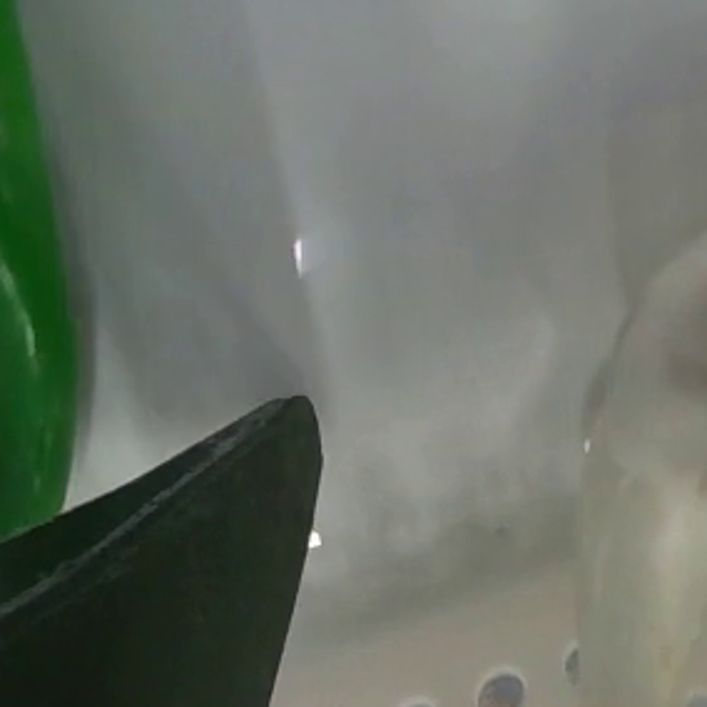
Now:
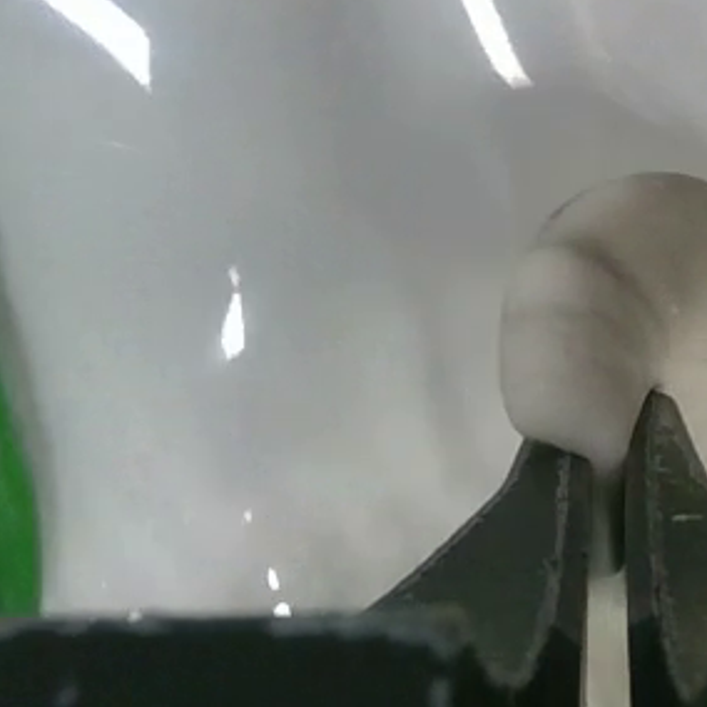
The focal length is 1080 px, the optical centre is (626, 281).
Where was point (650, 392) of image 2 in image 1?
moved
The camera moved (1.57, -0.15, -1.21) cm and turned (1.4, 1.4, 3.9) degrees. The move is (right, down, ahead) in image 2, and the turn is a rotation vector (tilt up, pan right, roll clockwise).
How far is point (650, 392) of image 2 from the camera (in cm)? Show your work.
Same point in image 1: it moved, so can't triangulate
Depth by eye ≈ 13.6 cm
